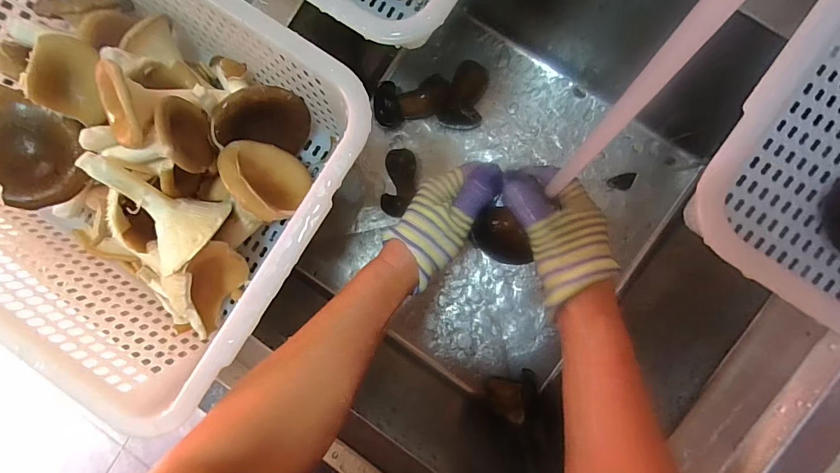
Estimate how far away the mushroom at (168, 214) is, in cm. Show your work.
Opposite edges: (76, 161), (227, 216)
Actual size ≈ 12.7 cm
Apparent size = √((227 - 76)² + (216 - 161)²) = 161 px
Focal length ≈ 400 px
Distance from the camera = focal length × actual size / apparent size = 400 × 12.7 / 161 = 31.6 cm
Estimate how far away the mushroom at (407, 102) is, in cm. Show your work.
Opposite edges: (373, 105), (448, 94)
Actual size ≈ 11.6 cm
Apparent size = √((448 - 373)² + (105 - 94)²) = 76 px
Distance from the camera = focal length × actual size / apparent size = 400 × 11.6 / 76 = 61.1 cm
